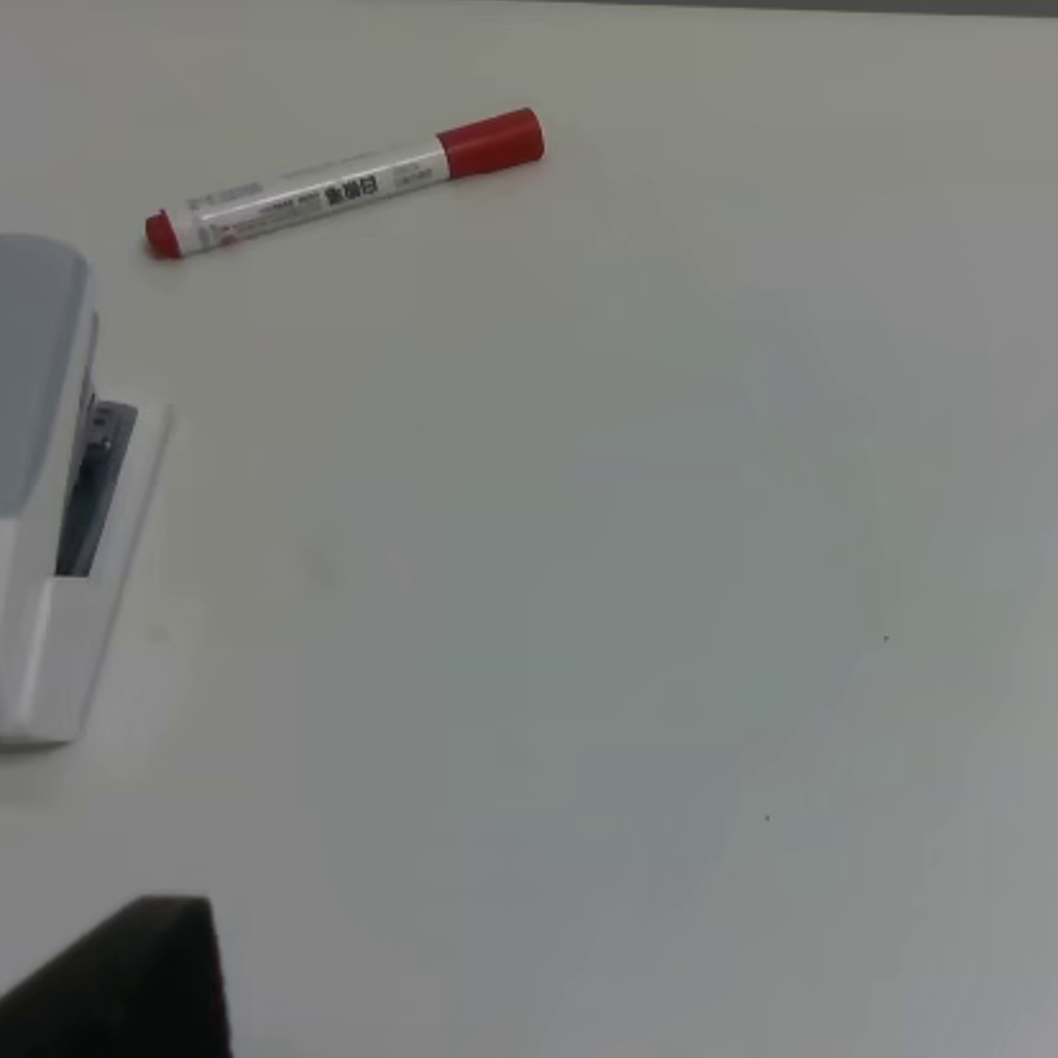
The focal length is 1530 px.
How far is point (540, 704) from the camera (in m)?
0.444
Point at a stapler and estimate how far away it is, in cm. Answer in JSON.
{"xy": [14, 479], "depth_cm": 38.9}
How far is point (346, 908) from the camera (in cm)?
40.4
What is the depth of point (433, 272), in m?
0.553
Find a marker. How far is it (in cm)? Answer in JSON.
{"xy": [346, 182], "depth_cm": 56.0}
